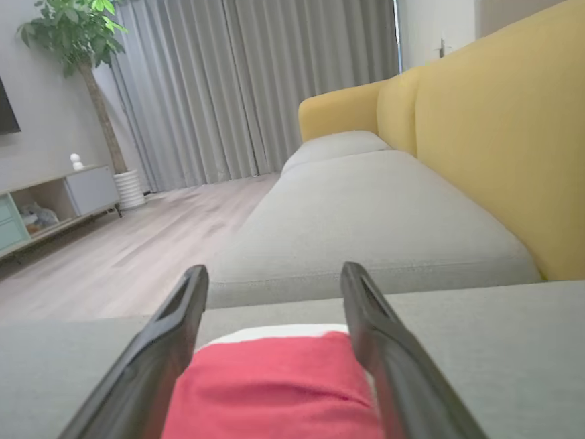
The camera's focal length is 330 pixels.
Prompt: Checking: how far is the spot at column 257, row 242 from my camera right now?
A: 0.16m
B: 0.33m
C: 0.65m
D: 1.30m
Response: C

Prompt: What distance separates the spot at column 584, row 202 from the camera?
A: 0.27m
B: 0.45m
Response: B

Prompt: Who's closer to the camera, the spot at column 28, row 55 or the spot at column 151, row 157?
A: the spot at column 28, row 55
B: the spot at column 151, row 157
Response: A

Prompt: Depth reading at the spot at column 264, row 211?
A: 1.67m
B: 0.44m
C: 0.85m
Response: C

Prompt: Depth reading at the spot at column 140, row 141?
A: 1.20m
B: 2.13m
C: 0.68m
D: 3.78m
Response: D

